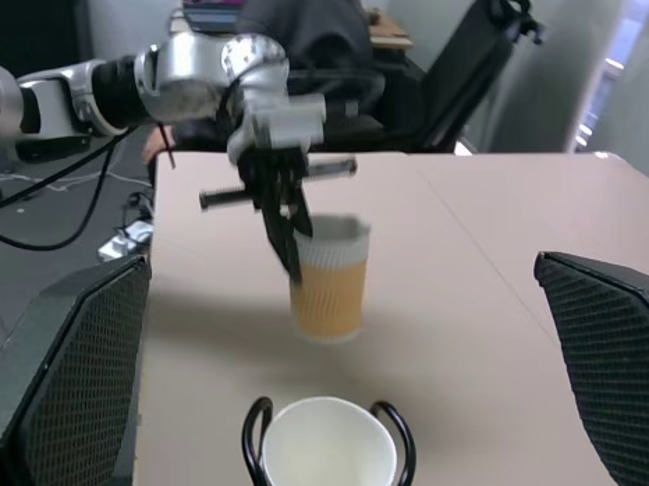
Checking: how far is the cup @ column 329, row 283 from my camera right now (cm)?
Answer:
42.4 centimetres
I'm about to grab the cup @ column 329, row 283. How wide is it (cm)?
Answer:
5.3 centimetres
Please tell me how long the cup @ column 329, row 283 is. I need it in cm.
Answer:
10.4 centimetres
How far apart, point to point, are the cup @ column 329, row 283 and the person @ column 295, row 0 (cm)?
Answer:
95.6 centimetres
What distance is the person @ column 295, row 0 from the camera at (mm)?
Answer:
1221 millimetres
